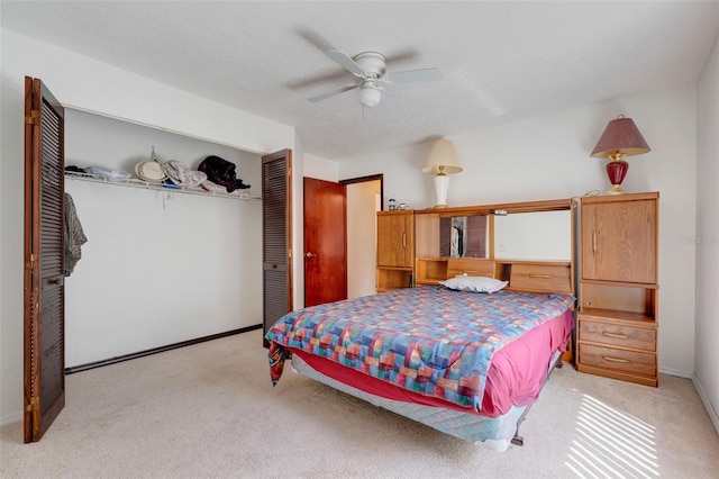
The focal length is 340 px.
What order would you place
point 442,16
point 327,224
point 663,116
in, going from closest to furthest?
1. point 442,16
2. point 663,116
3. point 327,224

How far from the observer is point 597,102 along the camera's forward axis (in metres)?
3.26

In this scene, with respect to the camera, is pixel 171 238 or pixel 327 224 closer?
pixel 171 238

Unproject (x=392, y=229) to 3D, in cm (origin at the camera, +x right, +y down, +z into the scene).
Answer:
(43, -12, 441)

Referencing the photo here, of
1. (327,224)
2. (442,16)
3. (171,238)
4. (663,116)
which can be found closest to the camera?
(442,16)

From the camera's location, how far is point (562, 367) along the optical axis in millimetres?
3080

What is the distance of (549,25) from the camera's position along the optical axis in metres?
2.09

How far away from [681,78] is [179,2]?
3718 mm

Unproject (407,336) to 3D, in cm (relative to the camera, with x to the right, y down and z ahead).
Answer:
(26, 54, 187)

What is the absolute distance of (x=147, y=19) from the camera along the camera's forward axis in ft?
6.75

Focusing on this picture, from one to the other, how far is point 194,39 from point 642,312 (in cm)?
417

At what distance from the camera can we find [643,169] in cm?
304

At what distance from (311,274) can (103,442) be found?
3.17 metres

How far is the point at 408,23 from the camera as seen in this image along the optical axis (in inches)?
80.8

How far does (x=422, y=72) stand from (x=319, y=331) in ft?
5.91

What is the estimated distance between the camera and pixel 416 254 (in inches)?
166

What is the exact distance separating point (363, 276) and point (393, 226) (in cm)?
152

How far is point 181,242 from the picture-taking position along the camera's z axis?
3.91m

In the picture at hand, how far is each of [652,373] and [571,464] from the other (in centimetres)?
150

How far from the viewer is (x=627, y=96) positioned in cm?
311

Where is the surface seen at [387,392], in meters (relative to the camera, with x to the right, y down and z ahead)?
(0.15, 0.86, 1.90)

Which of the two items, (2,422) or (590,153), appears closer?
(2,422)

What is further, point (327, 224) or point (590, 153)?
point (327, 224)
